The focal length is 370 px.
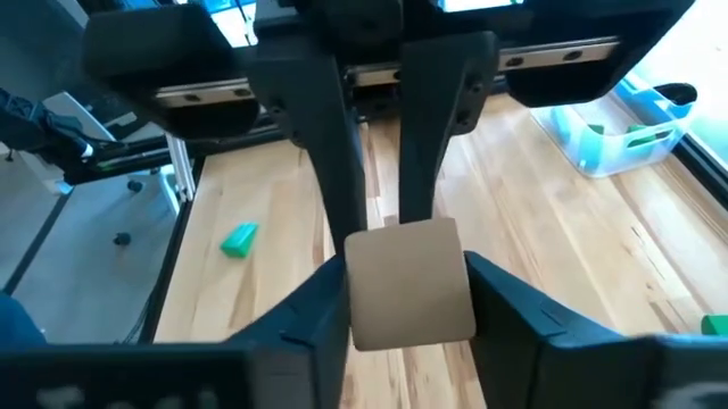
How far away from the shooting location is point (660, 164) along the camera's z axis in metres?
0.499

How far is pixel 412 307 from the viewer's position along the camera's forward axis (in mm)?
91

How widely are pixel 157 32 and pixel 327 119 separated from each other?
2.25 inches

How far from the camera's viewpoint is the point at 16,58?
1116mm

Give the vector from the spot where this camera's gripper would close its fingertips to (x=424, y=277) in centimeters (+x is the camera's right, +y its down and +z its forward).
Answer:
(0.3, 0.0, -1.7)

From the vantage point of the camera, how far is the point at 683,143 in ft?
1.657

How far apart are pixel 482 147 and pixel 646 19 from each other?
484 millimetres

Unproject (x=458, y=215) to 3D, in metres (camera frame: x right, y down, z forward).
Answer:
(0.121, 0.013, 0.506)

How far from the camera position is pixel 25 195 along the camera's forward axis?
7.170 feet

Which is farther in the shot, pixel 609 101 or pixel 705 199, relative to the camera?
pixel 609 101

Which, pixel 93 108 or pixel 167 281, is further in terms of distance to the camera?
pixel 93 108

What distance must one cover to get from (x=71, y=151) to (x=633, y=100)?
96.2 cm

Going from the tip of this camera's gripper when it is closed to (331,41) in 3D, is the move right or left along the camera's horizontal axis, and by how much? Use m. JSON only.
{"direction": "left", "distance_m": 0.024}

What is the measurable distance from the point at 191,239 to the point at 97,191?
1977 mm

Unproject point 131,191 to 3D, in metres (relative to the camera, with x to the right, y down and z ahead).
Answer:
(-1.318, -0.078, 2.008)

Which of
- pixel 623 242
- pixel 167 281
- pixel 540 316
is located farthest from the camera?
pixel 167 281

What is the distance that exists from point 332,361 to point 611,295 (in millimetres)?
430

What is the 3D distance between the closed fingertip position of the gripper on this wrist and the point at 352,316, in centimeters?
2.4

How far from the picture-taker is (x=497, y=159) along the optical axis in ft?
1.828

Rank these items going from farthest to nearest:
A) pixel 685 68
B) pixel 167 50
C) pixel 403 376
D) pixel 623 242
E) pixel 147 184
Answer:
pixel 147 184 → pixel 685 68 → pixel 623 242 → pixel 403 376 → pixel 167 50

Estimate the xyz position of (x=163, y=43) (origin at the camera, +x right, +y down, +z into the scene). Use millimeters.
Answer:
(-63, -49, 111)

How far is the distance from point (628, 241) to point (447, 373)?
0.270 m

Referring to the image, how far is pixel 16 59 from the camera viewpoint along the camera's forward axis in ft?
3.662

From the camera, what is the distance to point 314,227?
540 mm

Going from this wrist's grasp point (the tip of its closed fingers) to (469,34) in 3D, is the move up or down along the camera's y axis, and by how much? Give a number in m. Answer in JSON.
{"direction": "up", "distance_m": 0.071}

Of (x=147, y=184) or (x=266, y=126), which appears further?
(x=147, y=184)

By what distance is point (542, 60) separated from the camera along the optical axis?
129 millimetres
